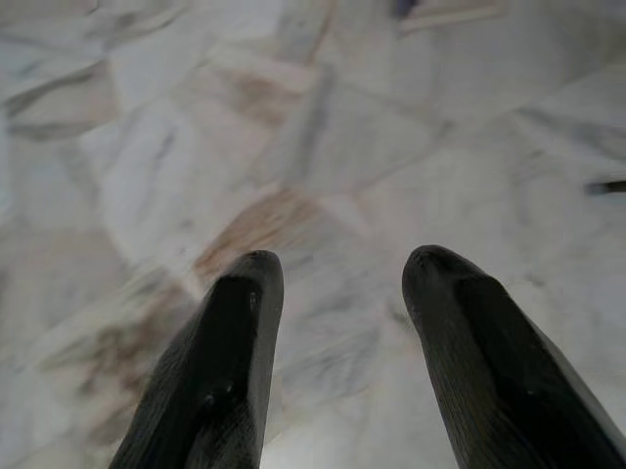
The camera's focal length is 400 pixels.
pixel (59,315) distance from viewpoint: 84.5 centimeters
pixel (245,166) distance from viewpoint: 90.7 centimeters
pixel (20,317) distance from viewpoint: 85.5 centimeters
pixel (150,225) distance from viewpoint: 88.4 centimeters
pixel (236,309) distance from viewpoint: 6.7 centimeters
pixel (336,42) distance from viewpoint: 100.6 centimeters
